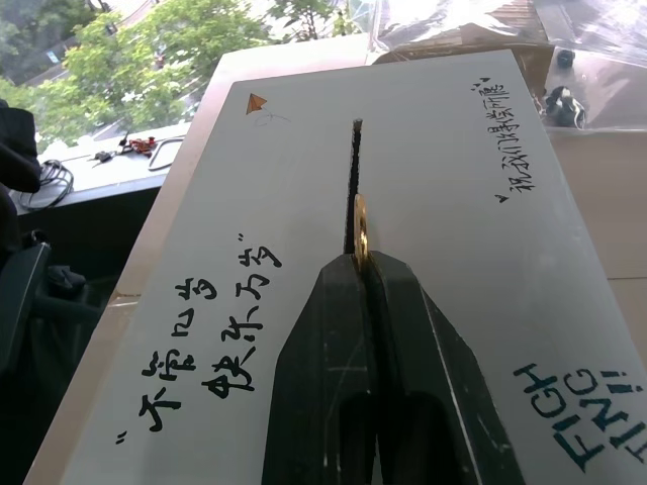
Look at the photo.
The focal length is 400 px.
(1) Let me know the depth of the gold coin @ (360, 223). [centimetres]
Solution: around 10.7 centimeters
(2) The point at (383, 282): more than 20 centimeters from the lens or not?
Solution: no
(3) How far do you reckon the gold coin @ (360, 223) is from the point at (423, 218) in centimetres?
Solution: around 1.8 centimeters
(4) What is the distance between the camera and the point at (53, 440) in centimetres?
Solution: around 22.8 centimeters
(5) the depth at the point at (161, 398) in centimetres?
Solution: around 9.2 centimeters
